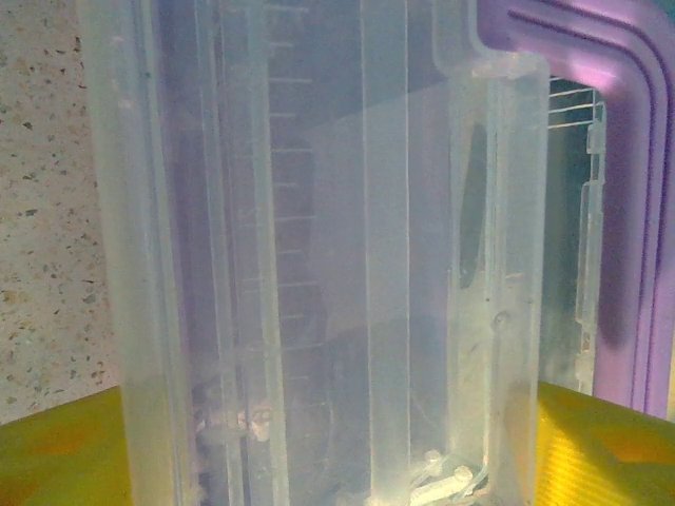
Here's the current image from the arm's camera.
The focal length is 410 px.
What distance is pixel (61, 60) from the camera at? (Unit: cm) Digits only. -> 15.2
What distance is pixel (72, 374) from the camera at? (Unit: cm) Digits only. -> 16.2
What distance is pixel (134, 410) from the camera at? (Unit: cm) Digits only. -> 7.6
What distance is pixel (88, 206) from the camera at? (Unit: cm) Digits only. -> 16.2
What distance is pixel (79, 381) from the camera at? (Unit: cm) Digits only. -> 16.4
